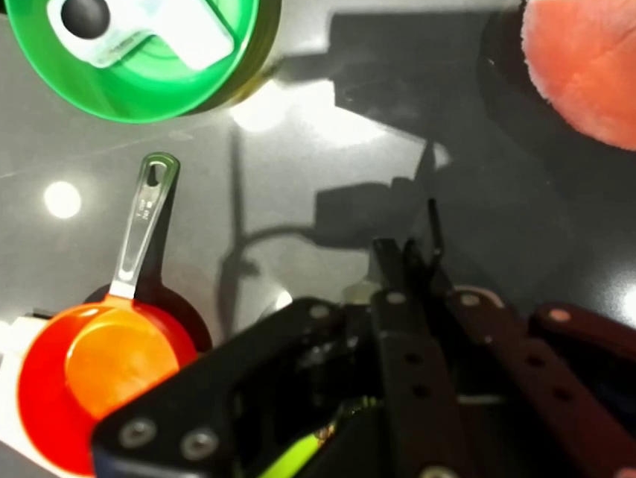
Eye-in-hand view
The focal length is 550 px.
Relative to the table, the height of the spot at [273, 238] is 0.0 centimeters.
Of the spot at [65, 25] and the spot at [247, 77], the spot at [247, 77] is lower.
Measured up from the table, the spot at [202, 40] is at 2.2 centimeters.
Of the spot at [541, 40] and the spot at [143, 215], the spot at [143, 215] is lower.
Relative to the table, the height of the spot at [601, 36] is 6.6 centimeters.
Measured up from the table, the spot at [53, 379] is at 2.9 centimeters.
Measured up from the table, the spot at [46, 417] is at 4.5 centimeters.
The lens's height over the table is 29.3 centimeters.
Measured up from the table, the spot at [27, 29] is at 3.9 centimeters.
